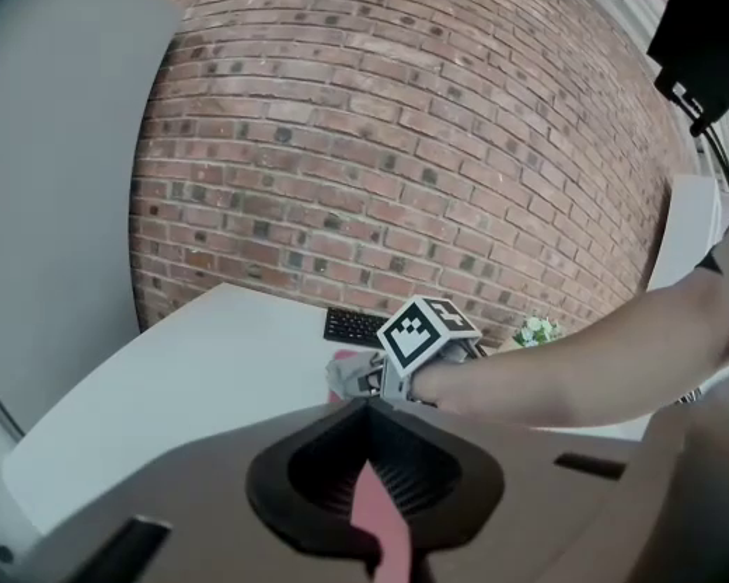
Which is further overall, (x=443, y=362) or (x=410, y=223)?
(x=410, y=223)

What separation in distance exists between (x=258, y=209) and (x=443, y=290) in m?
0.539

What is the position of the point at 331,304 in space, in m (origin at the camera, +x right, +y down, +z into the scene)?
(-0.091, 0.037, 0.576)

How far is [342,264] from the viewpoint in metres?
0.538

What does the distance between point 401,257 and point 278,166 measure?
1.249ft

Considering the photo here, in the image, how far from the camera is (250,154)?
1.400 ft

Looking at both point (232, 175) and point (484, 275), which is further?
point (484, 275)

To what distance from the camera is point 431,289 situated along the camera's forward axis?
1.893ft

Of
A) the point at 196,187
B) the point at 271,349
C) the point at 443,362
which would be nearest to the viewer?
the point at 443,362

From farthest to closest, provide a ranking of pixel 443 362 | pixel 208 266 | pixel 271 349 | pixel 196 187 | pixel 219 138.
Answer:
pixel 208 266 > pixel 196 187 > pixel 219 138 > pixel 271 349 > pixel 443 362

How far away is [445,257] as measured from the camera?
0.546 m

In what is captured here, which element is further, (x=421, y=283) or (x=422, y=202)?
(x=421, y=283)

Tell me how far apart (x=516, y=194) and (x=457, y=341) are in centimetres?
55.1

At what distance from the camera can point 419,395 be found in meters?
0.196

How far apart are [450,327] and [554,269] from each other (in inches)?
27.16

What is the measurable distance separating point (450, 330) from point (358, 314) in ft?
1.185

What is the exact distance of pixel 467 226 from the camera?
51.8cm

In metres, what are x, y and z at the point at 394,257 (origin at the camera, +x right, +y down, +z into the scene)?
(0.078, -0.090, 0.539)

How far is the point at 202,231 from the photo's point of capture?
1.579 feet

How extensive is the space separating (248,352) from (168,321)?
0.603 feet

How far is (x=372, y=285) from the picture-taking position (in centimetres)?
56.3

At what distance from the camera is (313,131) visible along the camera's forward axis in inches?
16.50

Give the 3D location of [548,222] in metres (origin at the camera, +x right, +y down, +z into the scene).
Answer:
(0.573, -0.220, 0.517)
